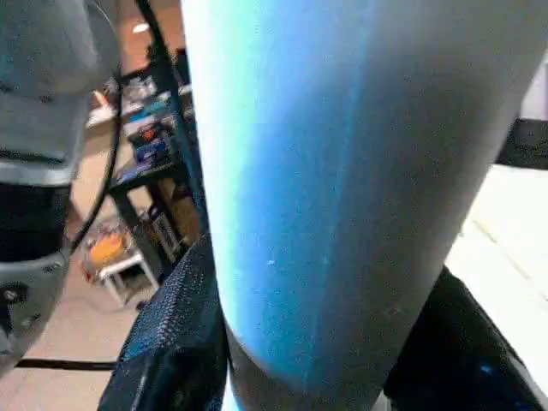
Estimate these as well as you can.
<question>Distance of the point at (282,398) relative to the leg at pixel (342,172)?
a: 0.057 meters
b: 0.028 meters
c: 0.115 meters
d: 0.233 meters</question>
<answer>a</answer>
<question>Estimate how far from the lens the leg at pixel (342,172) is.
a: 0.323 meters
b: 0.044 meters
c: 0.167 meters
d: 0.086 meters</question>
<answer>b</answer>
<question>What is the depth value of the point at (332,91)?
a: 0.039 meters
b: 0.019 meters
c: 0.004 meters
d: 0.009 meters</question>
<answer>a</answer>
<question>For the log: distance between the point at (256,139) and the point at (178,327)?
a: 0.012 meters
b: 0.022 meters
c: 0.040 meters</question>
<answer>c</answer>
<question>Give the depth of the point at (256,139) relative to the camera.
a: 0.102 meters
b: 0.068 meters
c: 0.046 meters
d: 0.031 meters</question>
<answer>c</answer>
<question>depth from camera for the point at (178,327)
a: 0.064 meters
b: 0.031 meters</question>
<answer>a</answer>
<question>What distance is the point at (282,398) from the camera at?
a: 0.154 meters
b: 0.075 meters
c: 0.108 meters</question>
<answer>b</answer>
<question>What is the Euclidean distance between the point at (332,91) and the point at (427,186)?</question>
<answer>0.019 meters.</answer>
